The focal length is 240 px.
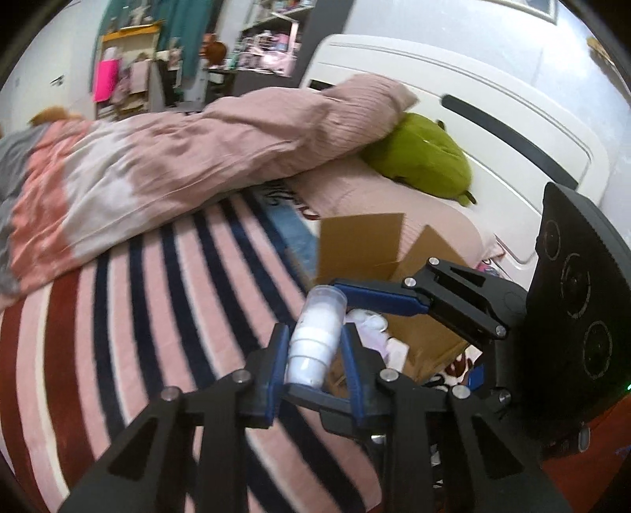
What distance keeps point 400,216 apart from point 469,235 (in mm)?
299

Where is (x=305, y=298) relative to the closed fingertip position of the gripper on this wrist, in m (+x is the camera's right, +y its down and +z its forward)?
(-0.014, 0.015, 0.252)

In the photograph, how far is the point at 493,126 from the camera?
0.491 metres

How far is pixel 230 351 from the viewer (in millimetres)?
287

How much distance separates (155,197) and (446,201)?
68.7 centimetres

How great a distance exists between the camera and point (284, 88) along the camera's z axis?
0.415 meters

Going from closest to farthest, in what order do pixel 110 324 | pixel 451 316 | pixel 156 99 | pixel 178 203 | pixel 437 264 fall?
pixel 451 316
pixel 437 264
pixel 110 324
pixel 178 203
pixel 156 99

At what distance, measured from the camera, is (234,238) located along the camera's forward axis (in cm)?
43.7

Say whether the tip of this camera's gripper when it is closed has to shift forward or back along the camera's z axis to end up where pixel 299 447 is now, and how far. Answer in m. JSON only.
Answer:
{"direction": "forward", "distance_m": 0.089}

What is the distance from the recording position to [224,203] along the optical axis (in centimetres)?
51.1

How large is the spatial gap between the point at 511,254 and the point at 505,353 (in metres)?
0.669

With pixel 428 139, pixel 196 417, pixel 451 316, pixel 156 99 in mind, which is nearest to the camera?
pixel 196 417

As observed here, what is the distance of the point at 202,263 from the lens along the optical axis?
375mm

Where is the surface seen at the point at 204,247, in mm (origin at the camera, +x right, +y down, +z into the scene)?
(-197, -36, 402)

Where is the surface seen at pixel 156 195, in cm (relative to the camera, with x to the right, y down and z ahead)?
(-27.9, -12.6, 34.8)

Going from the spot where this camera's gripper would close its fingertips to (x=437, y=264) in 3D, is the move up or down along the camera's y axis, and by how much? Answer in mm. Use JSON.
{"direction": "up", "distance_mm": 37}

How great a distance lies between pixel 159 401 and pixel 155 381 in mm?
230

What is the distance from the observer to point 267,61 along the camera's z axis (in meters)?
1.054

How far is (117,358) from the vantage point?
21.9 centimetres

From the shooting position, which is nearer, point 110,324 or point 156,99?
point 110,324

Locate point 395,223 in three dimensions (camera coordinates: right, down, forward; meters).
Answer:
(0.104, -0.055, 0.295)

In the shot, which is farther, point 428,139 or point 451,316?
point 428,139

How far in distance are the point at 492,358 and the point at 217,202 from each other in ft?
1.822

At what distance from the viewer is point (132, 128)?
36.7 cm

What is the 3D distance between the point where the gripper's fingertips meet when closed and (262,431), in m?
0.187

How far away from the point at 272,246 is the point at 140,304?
258mm

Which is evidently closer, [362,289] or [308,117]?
[362,289]
